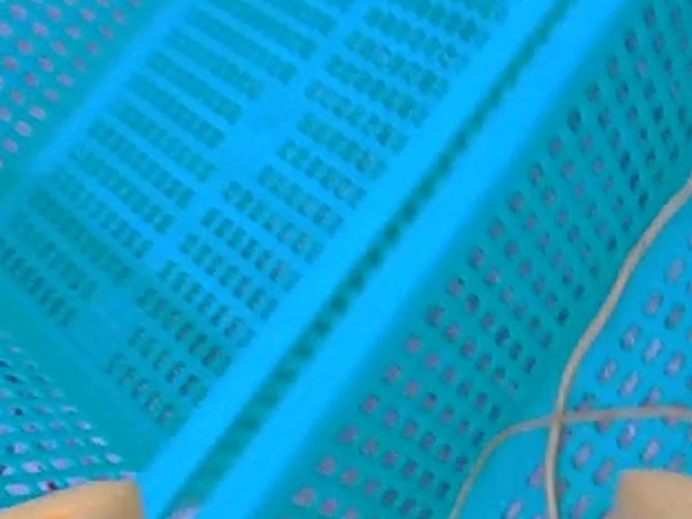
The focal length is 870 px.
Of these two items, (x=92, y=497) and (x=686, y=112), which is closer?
(x=92, y=497)

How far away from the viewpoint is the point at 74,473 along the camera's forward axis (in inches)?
12.81

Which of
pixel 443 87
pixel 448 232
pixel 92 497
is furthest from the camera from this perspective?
pixel 443 87

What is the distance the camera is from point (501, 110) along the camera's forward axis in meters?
0.25

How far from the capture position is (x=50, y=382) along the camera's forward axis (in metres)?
0.38

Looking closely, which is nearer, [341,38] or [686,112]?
[686,112]

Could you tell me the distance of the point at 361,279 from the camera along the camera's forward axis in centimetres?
25.2

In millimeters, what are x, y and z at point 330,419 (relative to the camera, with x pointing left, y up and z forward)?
(4, -43, 242)

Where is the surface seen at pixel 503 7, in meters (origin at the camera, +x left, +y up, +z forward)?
(-0.071, 0.113, 0.380)

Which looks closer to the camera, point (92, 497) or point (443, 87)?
point (92, 497)

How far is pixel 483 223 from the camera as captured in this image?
251 mm

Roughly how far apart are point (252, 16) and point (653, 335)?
0.24 metres

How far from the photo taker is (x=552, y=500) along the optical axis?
30.6cm

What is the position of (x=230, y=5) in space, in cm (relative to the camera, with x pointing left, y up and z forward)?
(5.9, 12.9, 43.5)

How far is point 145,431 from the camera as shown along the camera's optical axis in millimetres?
370

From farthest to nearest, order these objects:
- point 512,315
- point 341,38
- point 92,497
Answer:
point 341,38 → point 512,315 → point 92,497

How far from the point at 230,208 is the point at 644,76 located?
7.60 inches

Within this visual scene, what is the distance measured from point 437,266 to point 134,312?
7.51 inches

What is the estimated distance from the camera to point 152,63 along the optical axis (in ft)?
1.45

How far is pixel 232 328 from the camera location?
1.227 feet

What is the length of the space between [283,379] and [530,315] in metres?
0.09

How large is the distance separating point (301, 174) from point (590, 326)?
142 mm

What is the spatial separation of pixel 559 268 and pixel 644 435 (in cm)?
6.7
